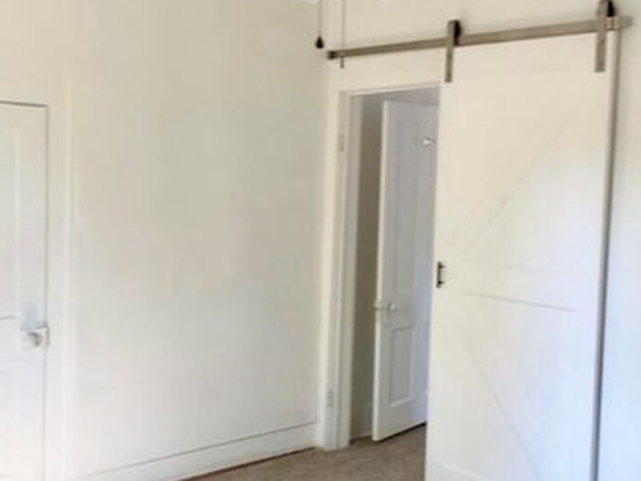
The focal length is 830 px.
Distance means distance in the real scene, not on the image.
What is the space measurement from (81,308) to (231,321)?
0.87 meters

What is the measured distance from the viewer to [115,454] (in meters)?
4.10

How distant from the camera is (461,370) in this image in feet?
13.1

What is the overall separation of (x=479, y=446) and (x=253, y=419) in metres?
1.34

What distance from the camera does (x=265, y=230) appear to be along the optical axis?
4591 mm

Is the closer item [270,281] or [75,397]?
[75,397]

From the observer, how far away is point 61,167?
12.5ft

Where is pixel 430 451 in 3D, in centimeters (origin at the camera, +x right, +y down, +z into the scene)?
(56, 107, 416)

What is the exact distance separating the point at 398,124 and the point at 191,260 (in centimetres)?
151

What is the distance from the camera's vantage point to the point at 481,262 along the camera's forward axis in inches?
153

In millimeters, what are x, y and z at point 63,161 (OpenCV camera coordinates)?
(-1169, -360, 3815)

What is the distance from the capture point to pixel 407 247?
5120 millimetres

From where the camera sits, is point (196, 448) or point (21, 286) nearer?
point (21, 286)

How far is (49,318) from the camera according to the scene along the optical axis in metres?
3.82

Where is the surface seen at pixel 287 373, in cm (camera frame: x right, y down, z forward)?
(-19, 77, 478)

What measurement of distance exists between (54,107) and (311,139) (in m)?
1.49

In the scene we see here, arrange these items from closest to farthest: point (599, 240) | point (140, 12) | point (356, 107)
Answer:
point (599, 240) < point (140, 12) < point (356, 107)

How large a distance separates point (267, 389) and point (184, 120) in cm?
157

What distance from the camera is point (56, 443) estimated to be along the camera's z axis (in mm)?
3888

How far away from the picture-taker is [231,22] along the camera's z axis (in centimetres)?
438

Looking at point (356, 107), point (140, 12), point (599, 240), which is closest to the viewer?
point (599, 240)

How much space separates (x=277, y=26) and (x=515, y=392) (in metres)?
2.33
